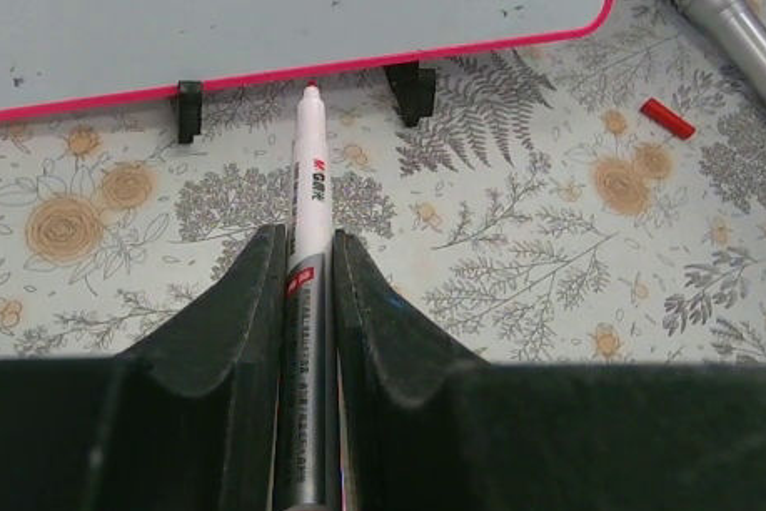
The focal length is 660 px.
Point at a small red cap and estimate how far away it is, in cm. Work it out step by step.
Position in the image: (665, 117)
Endpoints: (643, 102), (691, 135)
Apparent size = √((691 - 643)² + (135 - 102)²) = 58 px
Actual size ≈ 4.3 cm
Distance = focal length · actual size / apparent size = 660 · 4.3 / 58 = 48.9 cm
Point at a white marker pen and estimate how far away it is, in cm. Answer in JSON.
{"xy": [309, 263], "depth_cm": 13.0}
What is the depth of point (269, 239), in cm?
13.3
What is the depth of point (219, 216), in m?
0.377
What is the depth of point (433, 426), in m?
0.043
